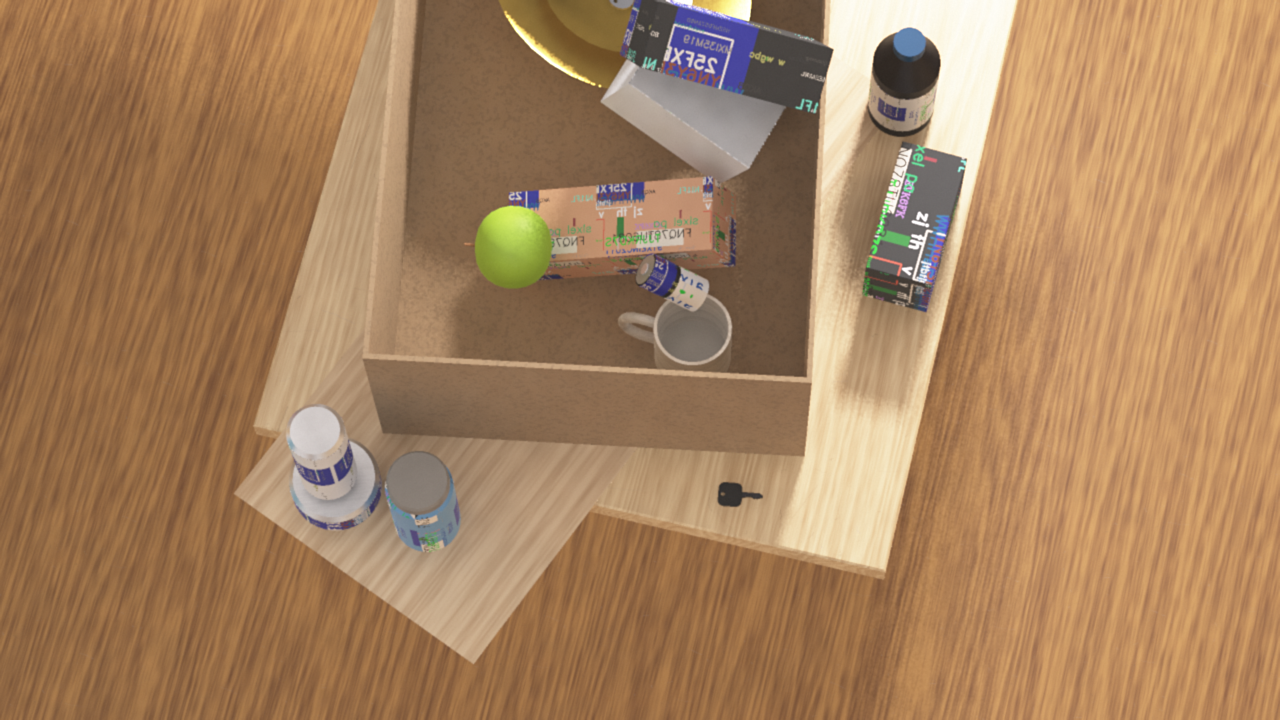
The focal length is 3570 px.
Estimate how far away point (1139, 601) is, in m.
4.198
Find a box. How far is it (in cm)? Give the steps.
Pixel: (914, 226)
Edges: (892, 302), (935, 150)
Apparent span = sqrt((935 - 892)^2 + (302 - 150)^2) = 158 px
Actual span: about 15.0 cm
Depth = focal length * actual span / apparent span = 3570 * 15.0 / 158 = 338.9 cm
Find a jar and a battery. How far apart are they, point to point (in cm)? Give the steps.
Jar: at (422, 501), depth: about 322.6 cm
Battery: at (672, 282), depth: about 329.6 cm
Offset across the image: about 30.1 cm
Depth offset = 329.6 - 322.6 = 7.0 cm
Distance = sqrt(offset across the image^2 + depth offset^2) = sqrt(30.1^2 + 7.0^2) = 30.9 cm
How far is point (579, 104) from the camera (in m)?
3.490
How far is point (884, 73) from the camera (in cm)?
337.2
